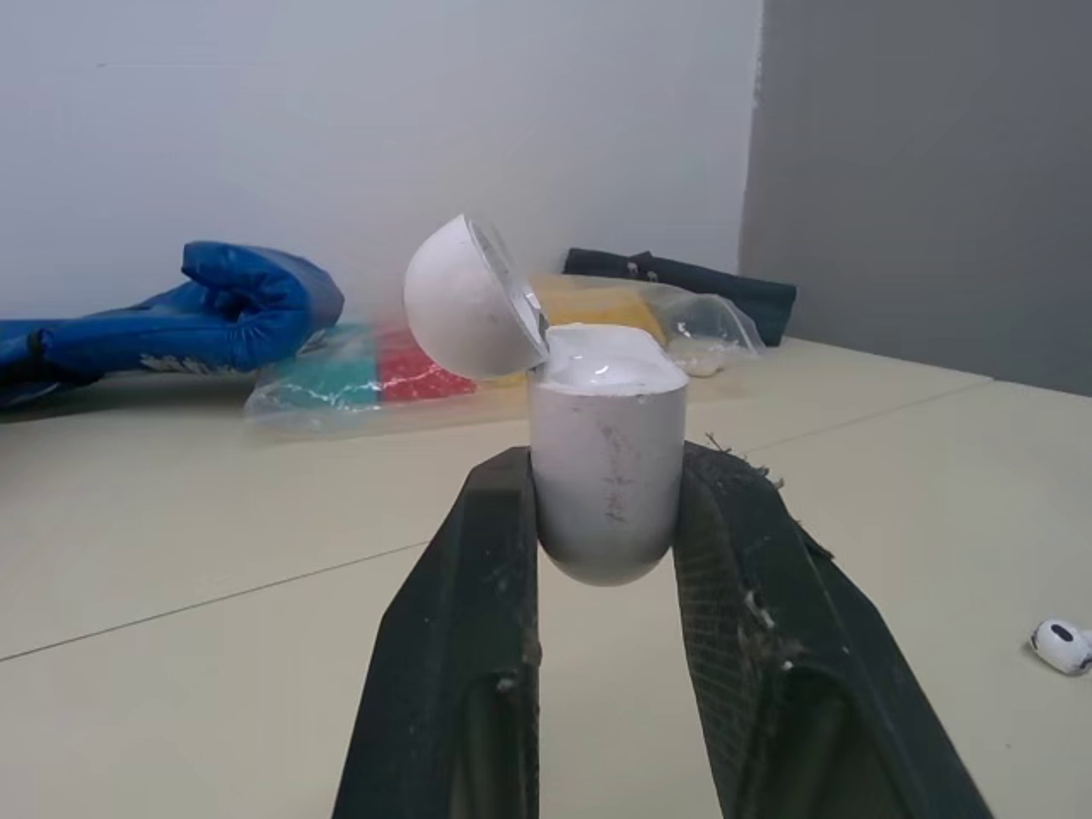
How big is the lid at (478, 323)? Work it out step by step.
Real size ≈ 1.9 cm
Edge pixels: (434, 235), (503, 373)
Size in pixels = √((503 − 434)² + (373 − 235)²) = 154 px
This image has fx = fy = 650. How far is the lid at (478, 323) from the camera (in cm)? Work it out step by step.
Depth = focal length × real size ÷ size in pixels = 650 × 1.9 ÷ 154 = 8.0 cm
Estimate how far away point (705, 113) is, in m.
0.863
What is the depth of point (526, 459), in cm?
8.8
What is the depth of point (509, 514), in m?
0.074
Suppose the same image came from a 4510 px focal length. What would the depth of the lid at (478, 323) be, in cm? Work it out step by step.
Depth = focal length × real size ÷ size in pixels = 4510 × 1.9 ÷ 154 = 55.6 cm
